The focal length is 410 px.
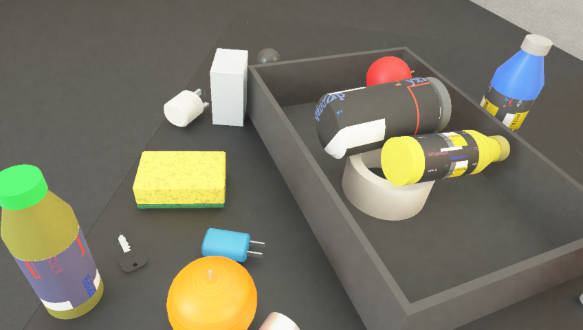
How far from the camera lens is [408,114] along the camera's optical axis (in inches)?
17.01

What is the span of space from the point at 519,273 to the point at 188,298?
0.268 meters

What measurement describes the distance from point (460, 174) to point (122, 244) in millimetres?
357

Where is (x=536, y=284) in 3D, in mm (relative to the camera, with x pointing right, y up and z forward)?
(232, -113, 383)

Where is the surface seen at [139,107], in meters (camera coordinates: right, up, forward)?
(-0.670, 0.252, 1.782)

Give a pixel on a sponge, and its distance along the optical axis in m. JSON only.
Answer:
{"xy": [181, 179], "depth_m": 0.437}

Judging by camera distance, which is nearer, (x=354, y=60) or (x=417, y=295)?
(x=417, y=295)

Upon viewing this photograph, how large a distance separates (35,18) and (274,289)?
2613mm

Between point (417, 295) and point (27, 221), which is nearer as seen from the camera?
point (27, 221)

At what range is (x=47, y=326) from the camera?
1.122 ft

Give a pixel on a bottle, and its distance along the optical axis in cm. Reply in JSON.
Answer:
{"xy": [440, 155], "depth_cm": 40.2}

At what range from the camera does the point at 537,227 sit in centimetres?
47.0

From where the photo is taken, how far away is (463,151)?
16.35 inches

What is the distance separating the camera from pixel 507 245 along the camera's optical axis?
44.7cm

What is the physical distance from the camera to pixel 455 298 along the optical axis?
31.3 cm

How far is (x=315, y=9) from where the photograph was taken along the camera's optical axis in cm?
279.2

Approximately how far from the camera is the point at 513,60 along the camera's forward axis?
493 mm

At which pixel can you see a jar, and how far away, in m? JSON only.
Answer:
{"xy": [380, 115], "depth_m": 0.421}

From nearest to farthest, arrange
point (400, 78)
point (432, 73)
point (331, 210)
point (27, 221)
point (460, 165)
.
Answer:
point (27, 221) → point (331, 210) → point (460, 165) → point (400, 78) → point (432, 73)

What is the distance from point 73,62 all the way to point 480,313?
7.114 ft
